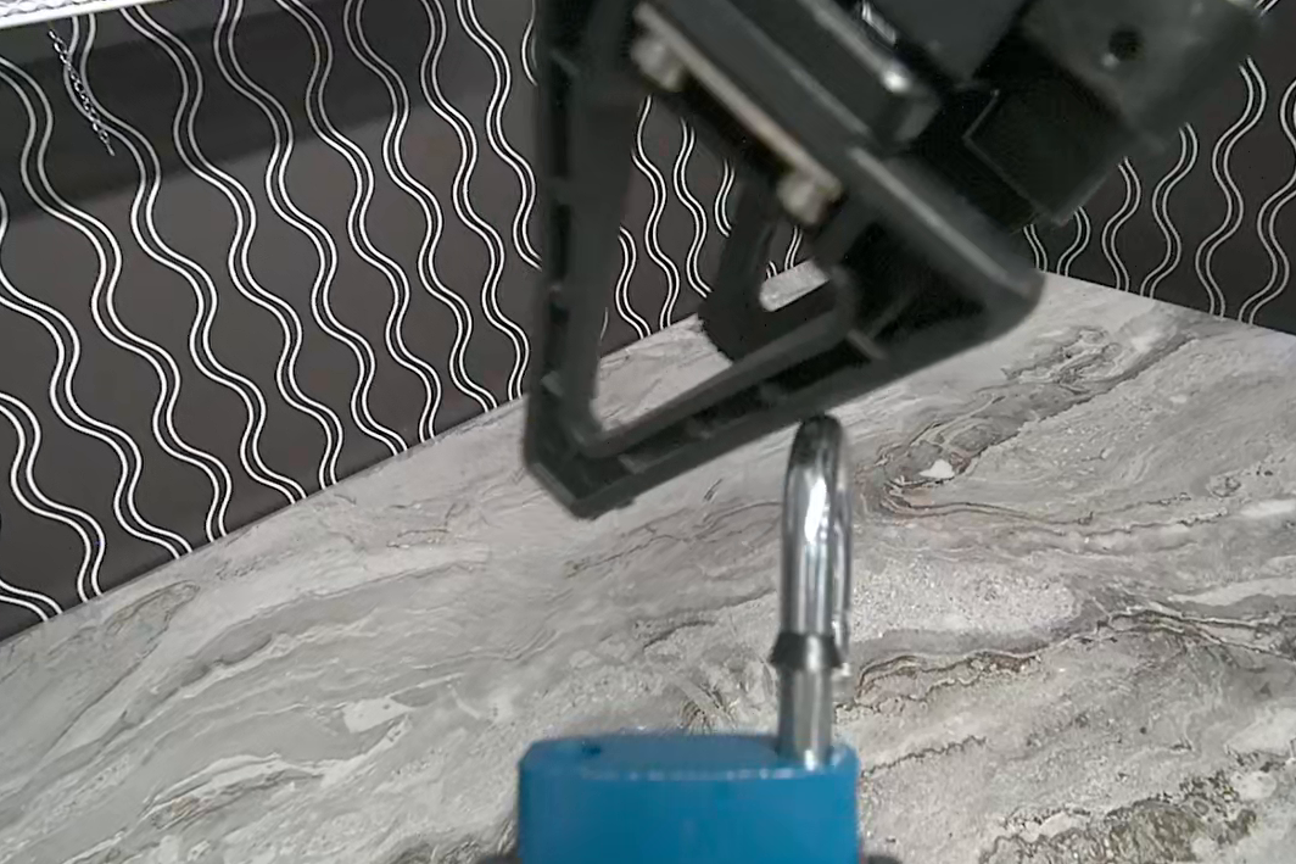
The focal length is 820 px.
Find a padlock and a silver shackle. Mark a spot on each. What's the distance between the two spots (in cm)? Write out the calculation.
Padlock: at (681, 835), depth ≈ 8.5 cm
Silver shackle: at (810, 646), depth ≈ 9.5 cm
Offset across the image ≈ 2.2 cm
Depth offset = 9.5 - 8.5 = 1.0 cm
Distance = sqrt(offset across the image^2 + depth offset^2) = sqrt(2.2^2 + 1.0^2) = 2.4 cm
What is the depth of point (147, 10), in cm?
48.5
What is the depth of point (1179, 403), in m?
0.55
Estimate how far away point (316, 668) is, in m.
0.45
